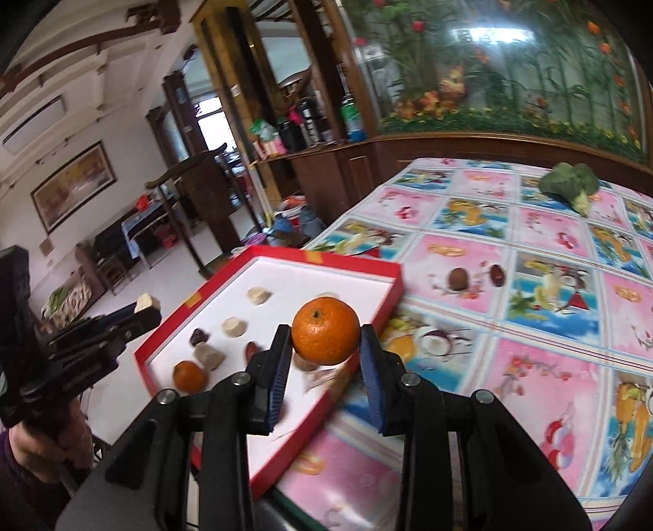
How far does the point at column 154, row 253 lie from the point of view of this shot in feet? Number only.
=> 11.0
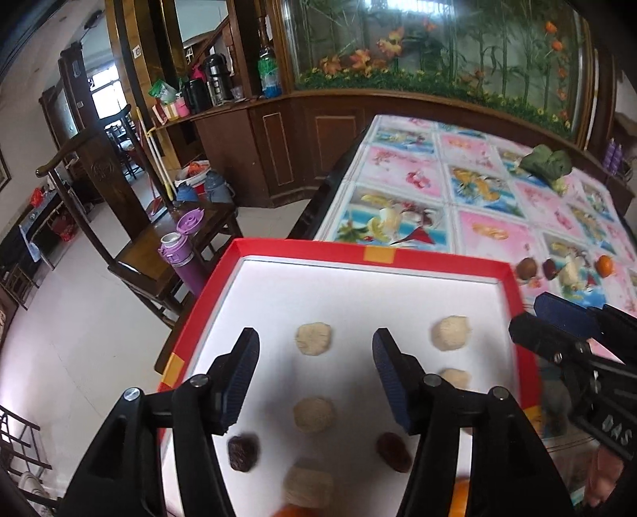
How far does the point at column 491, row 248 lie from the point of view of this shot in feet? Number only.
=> 0.8
